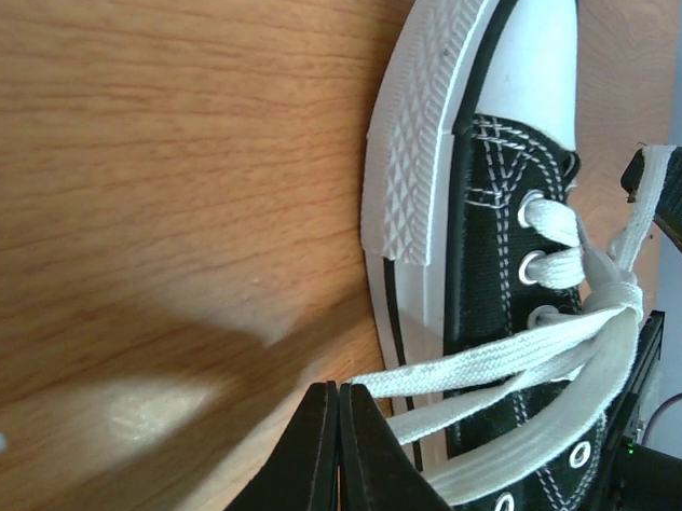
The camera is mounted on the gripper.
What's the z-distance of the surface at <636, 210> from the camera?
14.2 centimeters
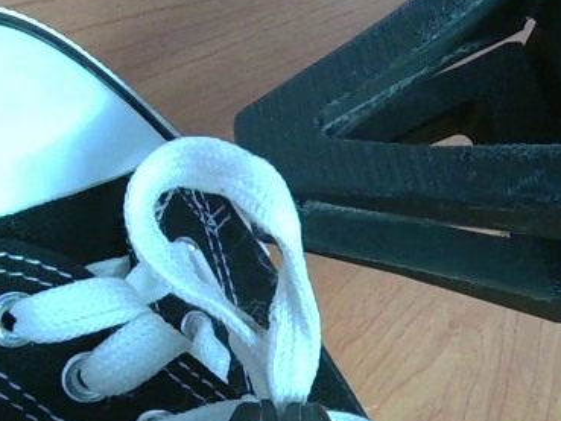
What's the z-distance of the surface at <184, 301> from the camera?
12.6 centimeters
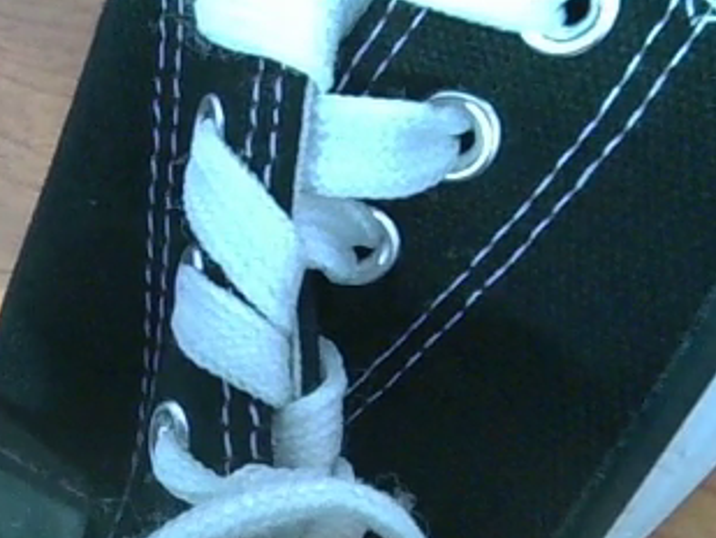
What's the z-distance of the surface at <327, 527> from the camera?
8.4 centimeters
